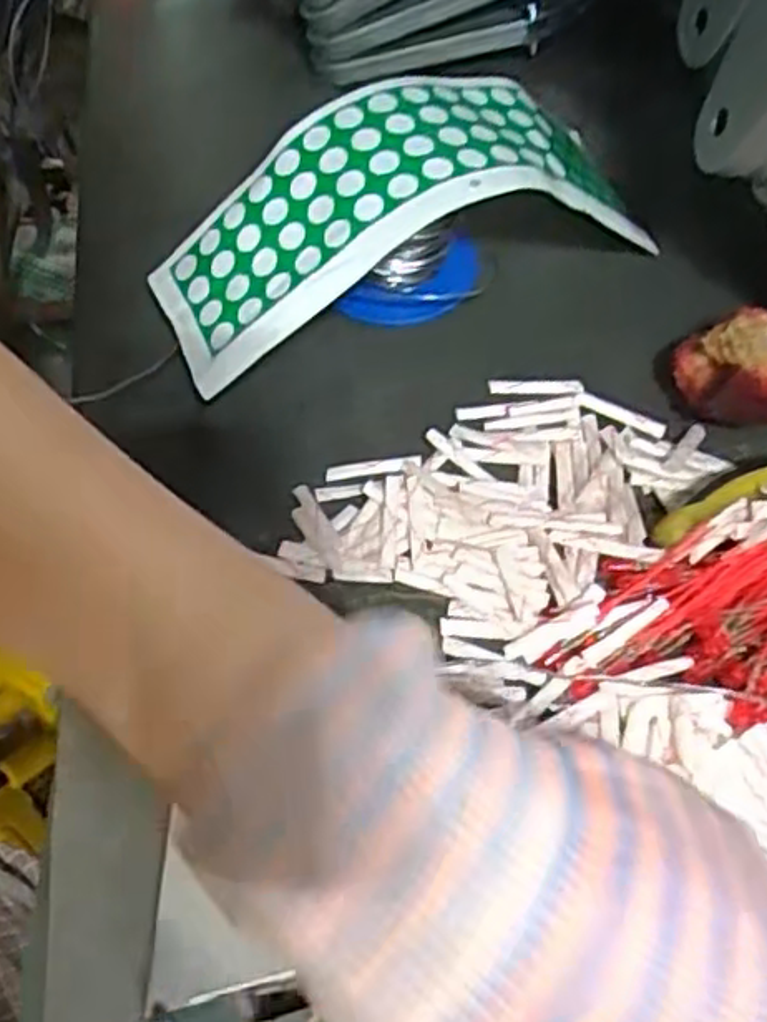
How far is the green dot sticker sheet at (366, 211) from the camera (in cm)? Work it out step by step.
Endpoints: (149, 287), (584, 143)
Actual size ≈ 16.4 cm
Size in pixels = sqrt((584 - 149)^2 + (287 - 143)^2) = 458 px
Focal length ≈ 960 px
Depth = focal length * actual size / size in pixels = 960 * 16.4 / 458 = 34.4 cm
